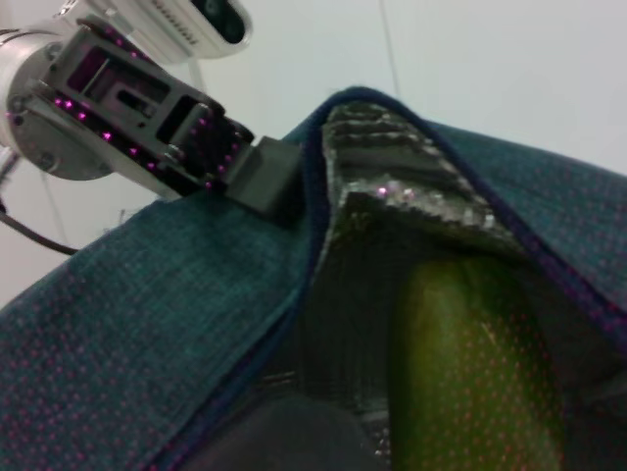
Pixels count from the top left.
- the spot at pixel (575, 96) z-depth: 42.2 centimetres
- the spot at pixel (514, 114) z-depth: 48.1 centimetres
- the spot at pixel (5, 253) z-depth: 107.1 centimetres
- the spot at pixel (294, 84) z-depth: 84.6 centimetres
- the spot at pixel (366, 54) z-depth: 65.2 centimetres
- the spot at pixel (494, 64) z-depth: 48.5 centimetres
